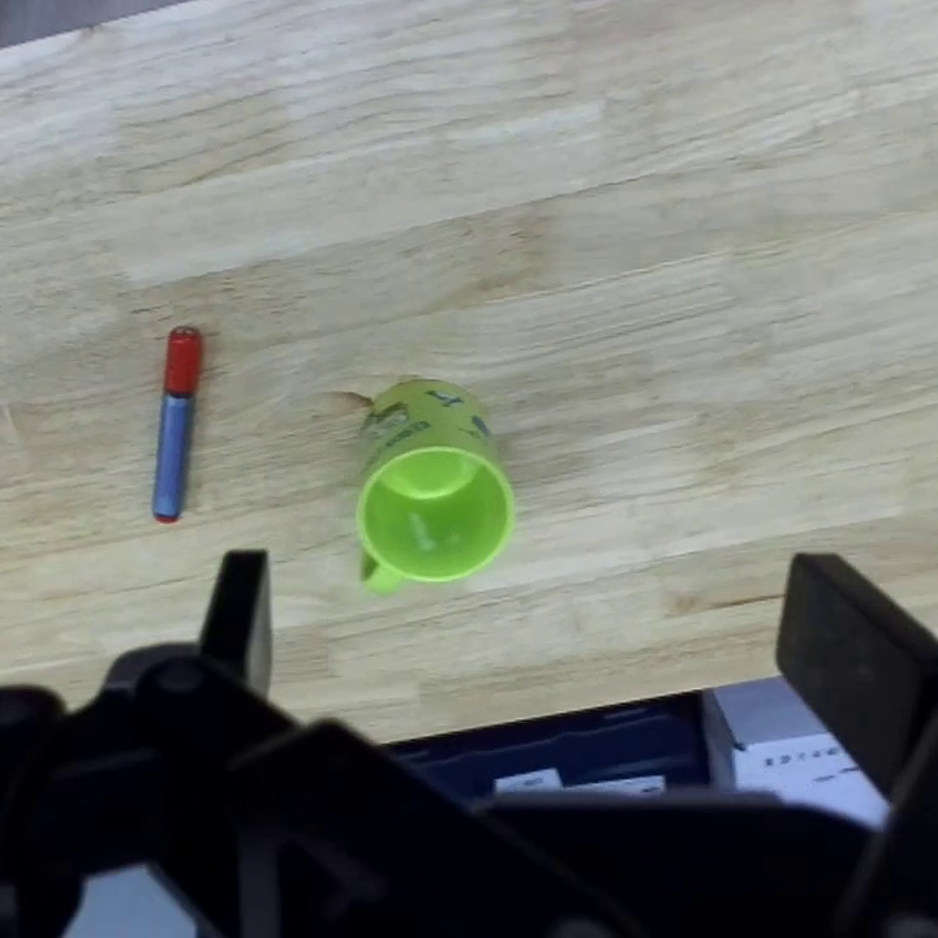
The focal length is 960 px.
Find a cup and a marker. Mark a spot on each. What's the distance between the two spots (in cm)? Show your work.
Cup: pixel (437, 506), depth ≈ 59.4 cm
Marker: pixel (183, 366), depth ≈ 56.4 cm
Difference across the image ≈ 17.4 cm
Depth difference = 59.4 − 56.4 = 3.0 cm
Total distance = √(difference across the image² + depth difference²) = √(17.4² + 3.0²) = 17.7 cm
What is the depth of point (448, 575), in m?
0.538
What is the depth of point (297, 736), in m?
0.097
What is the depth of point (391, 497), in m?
0.585
